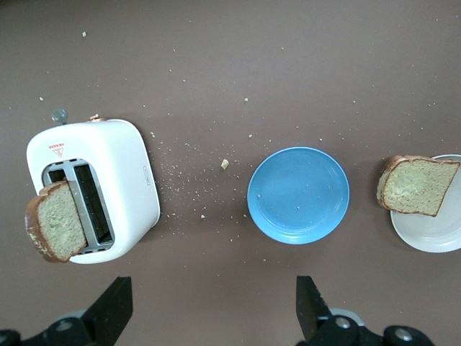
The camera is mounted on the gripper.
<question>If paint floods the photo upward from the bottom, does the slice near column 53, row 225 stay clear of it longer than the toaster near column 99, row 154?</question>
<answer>no</answer>
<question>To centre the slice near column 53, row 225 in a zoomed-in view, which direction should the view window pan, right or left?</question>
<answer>left</answer>
